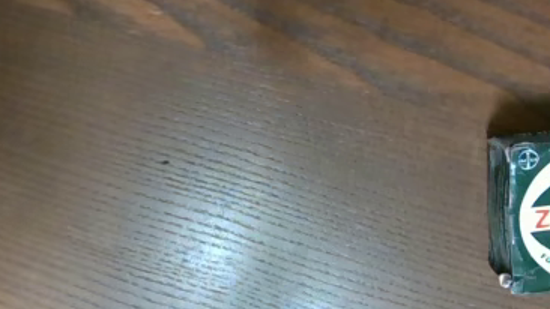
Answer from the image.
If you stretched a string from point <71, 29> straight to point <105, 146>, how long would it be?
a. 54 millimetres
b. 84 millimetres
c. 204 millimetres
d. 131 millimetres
a
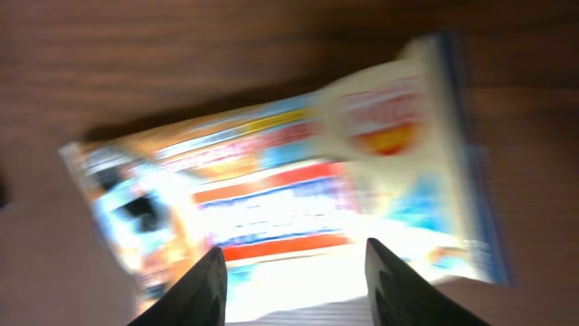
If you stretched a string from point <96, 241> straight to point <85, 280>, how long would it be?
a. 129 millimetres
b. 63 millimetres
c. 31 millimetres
c
